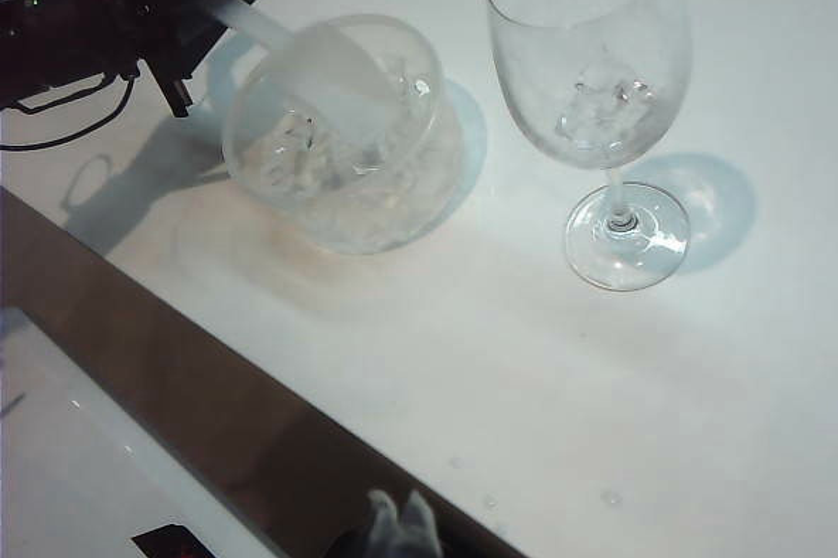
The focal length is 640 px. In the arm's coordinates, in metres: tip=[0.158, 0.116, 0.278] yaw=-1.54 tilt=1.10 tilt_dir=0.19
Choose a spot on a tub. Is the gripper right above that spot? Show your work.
Tub: pixel (341, 138)
Going straight down, the gripper lands: below the picture
Error right in the picture ≈ -0.153 m
Error up in the picture ≈ 0.288 m
Picture right, in the arm's axes = (cos(yaw), sin(yaw)) = (cos(-1.54), sin(-1.54)) = (0.031, -1.000)
Picture up, in the arm's axes = (-sin(yaw), cos(yaw)) = (1.000, 0.031)
Move = error right * picture right + error up * picture up = -0.153 * (0.031, -1.000) + 0.288 * (1.000, 0.031) = (0.283, 0.162) m
Target = tip + move = (0.158, 0.116) + (0.283, 0.162) = (0.441, 0.278) m
Distance to move = sqrt(0.283^2 + 0.162^2) = 0.326 m
Lined up (within 0.02 m)? 0.326 >= 0.02, so no
